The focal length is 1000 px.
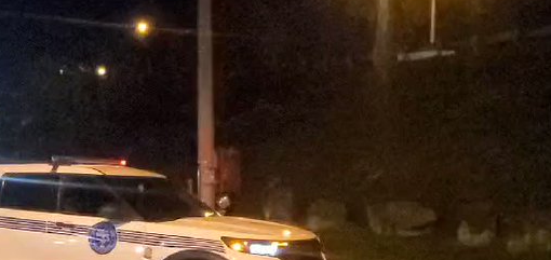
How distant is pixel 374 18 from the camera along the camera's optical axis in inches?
1029

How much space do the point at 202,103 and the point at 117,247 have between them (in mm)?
5938

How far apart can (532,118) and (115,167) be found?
34.3 ft

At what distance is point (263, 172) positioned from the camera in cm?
2253

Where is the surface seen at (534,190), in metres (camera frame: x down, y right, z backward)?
(0.91, 3.84, -15.59)

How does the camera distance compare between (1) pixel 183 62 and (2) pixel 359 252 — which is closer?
(2) pixel 359 252

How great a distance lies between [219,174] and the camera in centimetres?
1618

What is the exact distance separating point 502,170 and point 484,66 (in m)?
6.27

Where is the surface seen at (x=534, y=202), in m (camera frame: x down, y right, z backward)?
(1.07, 3.76, -15.26)

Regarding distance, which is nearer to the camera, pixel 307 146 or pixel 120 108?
pixel 307 146

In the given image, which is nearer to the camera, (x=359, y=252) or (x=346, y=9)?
(x=359, y=252)

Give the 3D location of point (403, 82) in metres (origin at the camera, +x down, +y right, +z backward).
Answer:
(-1.07, 2.86, -23.24)

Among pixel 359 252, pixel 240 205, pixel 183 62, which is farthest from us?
pixel 183 62

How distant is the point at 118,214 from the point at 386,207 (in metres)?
8.45

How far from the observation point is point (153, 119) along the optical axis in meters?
32.4

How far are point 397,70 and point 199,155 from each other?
927 cm

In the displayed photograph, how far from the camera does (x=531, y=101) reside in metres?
19.8

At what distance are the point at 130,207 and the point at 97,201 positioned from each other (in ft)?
1.42

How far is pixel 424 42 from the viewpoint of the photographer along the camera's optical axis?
89.9 feet

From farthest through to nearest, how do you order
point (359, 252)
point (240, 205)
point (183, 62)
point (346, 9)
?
point (183, 62) > point (346, 9) > point (240, 205) > point (359, 252)

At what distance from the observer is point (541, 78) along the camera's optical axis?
68.2 ft

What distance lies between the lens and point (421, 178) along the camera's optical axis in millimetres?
17733

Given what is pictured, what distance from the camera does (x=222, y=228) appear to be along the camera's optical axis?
9.60 m
